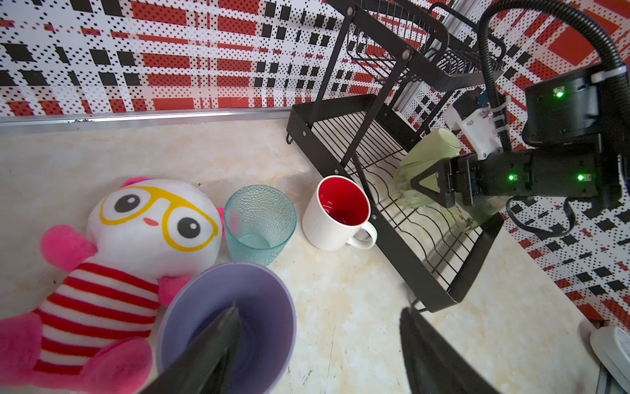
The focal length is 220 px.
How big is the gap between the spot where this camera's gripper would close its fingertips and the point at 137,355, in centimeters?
18.0

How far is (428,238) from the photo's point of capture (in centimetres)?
44.7

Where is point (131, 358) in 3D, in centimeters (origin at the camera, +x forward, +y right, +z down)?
(17.3, -14.7, 12.0)

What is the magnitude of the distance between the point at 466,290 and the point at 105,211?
45.3 cm

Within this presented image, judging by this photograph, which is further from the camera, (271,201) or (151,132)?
(151,132)

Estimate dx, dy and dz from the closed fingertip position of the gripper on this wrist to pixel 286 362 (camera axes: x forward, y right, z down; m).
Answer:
(0.052, -0.022, 0.055)

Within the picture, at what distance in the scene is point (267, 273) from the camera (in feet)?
0.588

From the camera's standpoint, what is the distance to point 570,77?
0.672 feet

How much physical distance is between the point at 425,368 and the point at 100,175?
40.8 cm

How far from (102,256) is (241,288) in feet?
0.405

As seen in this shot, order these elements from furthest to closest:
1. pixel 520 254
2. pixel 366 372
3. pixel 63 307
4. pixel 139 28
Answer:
pixel 520 254 → pixel 139 28 → pixel 366 372 → pixel 63 307

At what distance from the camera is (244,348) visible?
24.4 centimetres

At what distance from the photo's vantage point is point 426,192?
0.372m

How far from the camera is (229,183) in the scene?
36.2 cm

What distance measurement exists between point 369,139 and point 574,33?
1.488 ft

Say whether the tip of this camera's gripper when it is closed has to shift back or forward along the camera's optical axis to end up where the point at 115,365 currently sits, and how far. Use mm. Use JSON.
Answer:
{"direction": "forward", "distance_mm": 69}

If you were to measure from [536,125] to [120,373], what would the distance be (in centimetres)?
43.0

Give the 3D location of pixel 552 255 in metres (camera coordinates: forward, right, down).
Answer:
(0.561, 0.597, 0.146)

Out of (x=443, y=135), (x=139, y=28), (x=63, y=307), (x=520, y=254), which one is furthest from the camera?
(x=520, y=254)

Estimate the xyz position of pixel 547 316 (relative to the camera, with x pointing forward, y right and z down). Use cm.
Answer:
(44.3, 46.0, 22.8)

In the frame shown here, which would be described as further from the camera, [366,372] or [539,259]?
[539,259]

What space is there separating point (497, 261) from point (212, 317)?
22.37 inches

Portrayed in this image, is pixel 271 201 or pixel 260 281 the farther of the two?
pixel 271 201

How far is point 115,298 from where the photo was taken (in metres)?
0.184

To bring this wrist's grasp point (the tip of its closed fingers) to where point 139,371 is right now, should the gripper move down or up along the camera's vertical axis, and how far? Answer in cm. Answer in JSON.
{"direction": "down", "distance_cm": 7.7}

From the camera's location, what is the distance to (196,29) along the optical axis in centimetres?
36.4

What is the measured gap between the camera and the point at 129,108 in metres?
0.396
